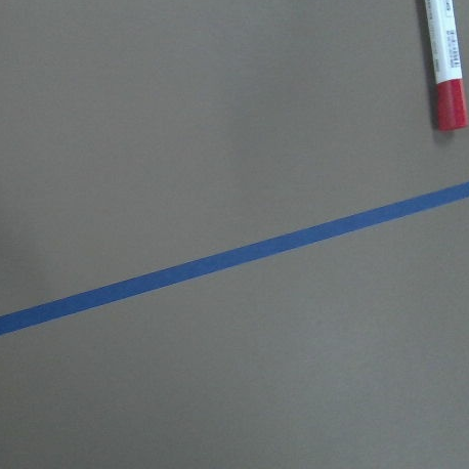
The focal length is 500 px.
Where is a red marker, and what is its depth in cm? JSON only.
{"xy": [453, 108], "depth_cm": 33.6}
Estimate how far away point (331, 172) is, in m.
0.32
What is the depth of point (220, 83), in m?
0.31
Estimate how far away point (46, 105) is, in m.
0.29
